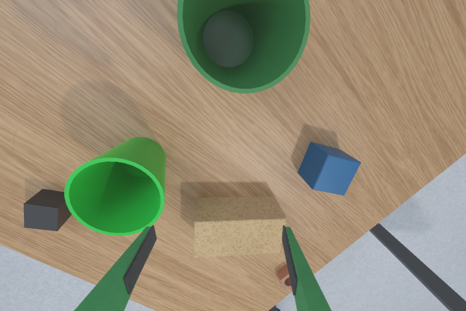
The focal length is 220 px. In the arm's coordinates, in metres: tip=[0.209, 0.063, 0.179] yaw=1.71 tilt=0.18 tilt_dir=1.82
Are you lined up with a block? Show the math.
Block: pixel (46, 210)
Going straight down, the gripper lands at: (209, 141)
Gap right in the picture ≈ -0.170 m
Gap up in the picture ≈ -0.053 m
Picture right, in the arm's axes = (cos(yaw), sin(yaw)) = (cos(1.71), sin(1.71)) = (-0.139, 0.990)
Picture up, in the arm's axes = (-sin(yaw), cos(yaw)) = (-0.990, -0.139)
Move = gap right * picture right + gap up * picture up = -0.170 * (-0.139, 0.990) + (-0.053) * (-0.990, -0.139) = (0.076, -0.161) m
New position = tip + move = (0.209, 0.063) + (0.076, -0.161) = (0.285, -0.098) m
Distance to move = sqrt(0.076^2 + (-0.161)^2) = 0.178 m
Lined up (within 0.02 m)? 0.178 >= 0.02, so no
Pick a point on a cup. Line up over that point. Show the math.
Cup: pixel (120, 188)
Going straight down, the gripper lands at: (209, 141)
Gap right in the picture ≈ -0.095 m
Gap up in the picture ≈ -0.034 m
Picture right, in the arm's axes = (cos(yaw), sin(yaw)) = (cos(1.71), sin(1.71)) = (-0.139, 0.990)
Picture up, in the arm's axes = (-sin(yaw), cos(yaw)) = (-0.990, -0.139)
Move = gap right * picture right + gap up * picture up = -0.095 * (-0.139, 0.990) + (-0.034) * (-0.990, -0.139) = (0.047, -0.089) m
New position = tip + move = (0.209, 0.063) + (0.047, -0.089) = (0.256, -0.026) m
Distance to move = sqrt(0.047^2 + (-0.089)^2) = 0.101 m
Lined up before moving (within 0.02 m)? 0.101 >= 0.02, so no
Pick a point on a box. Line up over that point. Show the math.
Box: pixel (237, 226)
Going straight down, the gripper lands at: (209, 141)
Gap right in the picture ≈ 0.024 m
Gap up in the picture ≈ -0.086 m
Picture right, in the arm's axes = (cos(yaw), sin(yaw)) = (cos(1.71), sin(1.71)) = (-0.139, 0.990)
Picture up, in the arm's axes = (-sin(yaw), cos(yaw)) = (-0.990, -0.139)
Move = gap right * picture right + gap up * picture up = 0.024 * (-0.139, 0.990) + (-0.086) * (-0.990, -0.139) = (0.082, 0.036) m
New position = tip + move = (0.209, 0.063) + (0.082, 0.036) = (0.291, 0.099) m
Distance to move = sqrt(0.082^2 + 0.036^2) = 0.090 m
Lined up before moving (within 0.02 m)? 0.090 >= 0.02, so no
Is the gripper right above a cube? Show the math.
Cube: pixel (328, 168)
Going straight down, the gripper lands at: (209, 141)
Gap right in the picture ≈ 0.128 m
Gap up in the picture ≈ -0.026 m
Picture right, in the arm's axes = (cos(yaw), sin(yaw)) = (cos(1.71), sin(1.71)) = (-0.139, 0.990)
Picture up, in the arm's axes = (-sin(yaw), cos(yaw)) = (-0.990, -0.139)
Move = gap right * picture right + gap up * picture up = 0.128 * (-0.139, 0.990) + (-0.026) * (-0.990, -0.139) = (0.008, 0.130) m
New position = tip + move = (0.209, 0.063) + (0.008, 0.130) = (0.217, 0.193) m
Distance to move = sqrt(0.008^2 + 0.130^2) = 0.130 m
Lined up (within 0.02 m)? 0.130 >= 0.02, so no
